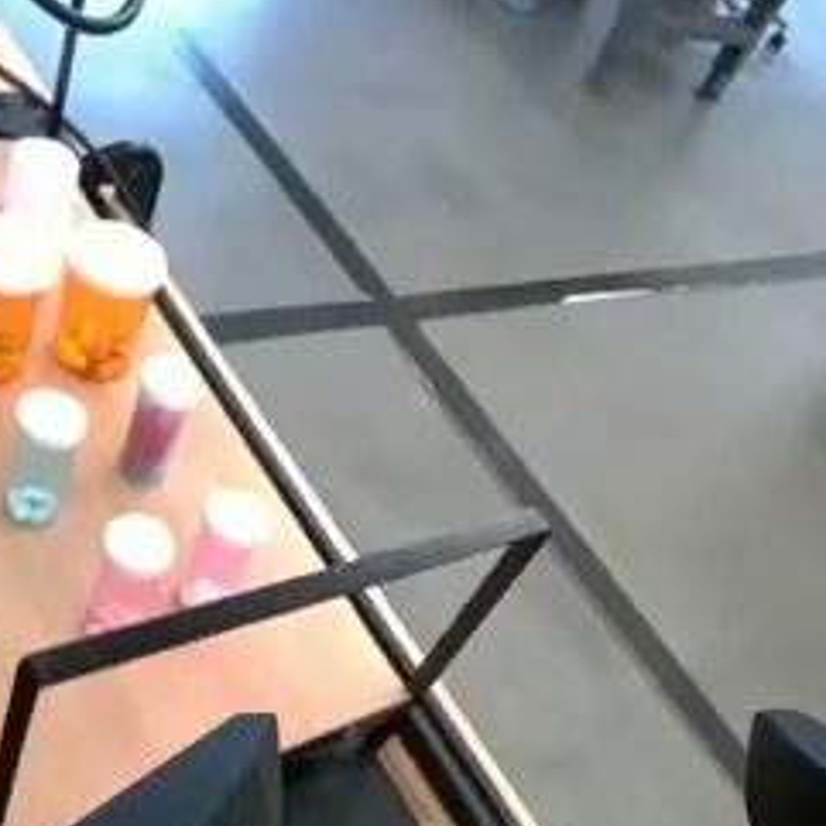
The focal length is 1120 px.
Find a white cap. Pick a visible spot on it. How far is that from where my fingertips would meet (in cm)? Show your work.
Where the fingertips would meet: at (542, 773), depth ≈ 10.9 cm
White cap: at (118, 258), depth ≈ 51.1 cm
Ahead = object depth - fingertip depth = 51.1 - 10.9 = 40.2 cm
Right of the fingertips ≈ -15.5 cm
Down from the fingertips ≈ -16.6 cm
Straight-line distance = √(ahead² + right² + down²) = √(40.2² + (-15.5)² + (-16.6)²) = 46.2 cm
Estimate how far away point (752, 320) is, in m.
2.743
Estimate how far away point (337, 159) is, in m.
2.433
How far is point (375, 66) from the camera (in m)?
2.757
